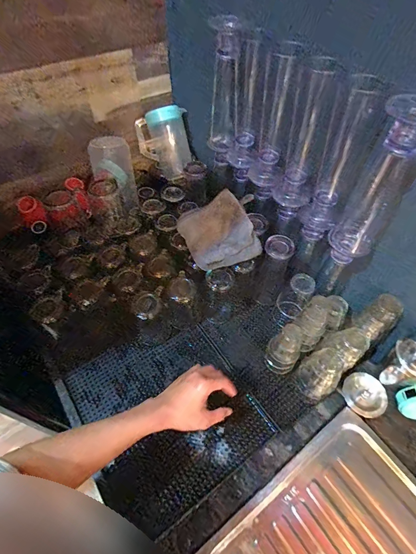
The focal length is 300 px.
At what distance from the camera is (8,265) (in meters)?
0.673

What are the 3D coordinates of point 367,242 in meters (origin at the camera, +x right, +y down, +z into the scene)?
(0.276, -0.060, 0.516)

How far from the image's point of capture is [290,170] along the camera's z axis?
59.5 centimetres

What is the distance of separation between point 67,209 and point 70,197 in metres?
0.032

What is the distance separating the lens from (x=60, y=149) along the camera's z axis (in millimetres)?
861

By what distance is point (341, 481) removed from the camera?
0.554 meters

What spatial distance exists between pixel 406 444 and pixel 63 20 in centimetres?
114.3

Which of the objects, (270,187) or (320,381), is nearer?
(320,381)

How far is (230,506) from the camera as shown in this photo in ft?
1.706

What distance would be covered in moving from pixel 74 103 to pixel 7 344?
0.606 m

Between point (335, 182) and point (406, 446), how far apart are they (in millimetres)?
530

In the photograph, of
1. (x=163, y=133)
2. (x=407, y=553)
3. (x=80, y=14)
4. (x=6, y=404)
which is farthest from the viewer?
(x=163, y=133)

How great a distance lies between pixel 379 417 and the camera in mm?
606

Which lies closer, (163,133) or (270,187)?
(270,187)

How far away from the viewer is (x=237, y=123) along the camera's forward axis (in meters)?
0.652

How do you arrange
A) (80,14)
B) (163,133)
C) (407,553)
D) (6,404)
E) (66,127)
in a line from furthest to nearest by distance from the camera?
(163,133) → (66,127) → (80,14) → (6,404) → (407,553)

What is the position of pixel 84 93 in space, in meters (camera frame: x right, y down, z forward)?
(-0.314, -0.466, 0.778)

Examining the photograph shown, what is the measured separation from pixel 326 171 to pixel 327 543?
0.617 meters

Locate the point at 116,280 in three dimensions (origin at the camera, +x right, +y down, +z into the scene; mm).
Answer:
(-200, 8, 680)

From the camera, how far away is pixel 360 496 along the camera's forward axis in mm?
541

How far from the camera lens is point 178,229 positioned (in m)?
0.697

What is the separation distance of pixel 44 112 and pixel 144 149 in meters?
0.280
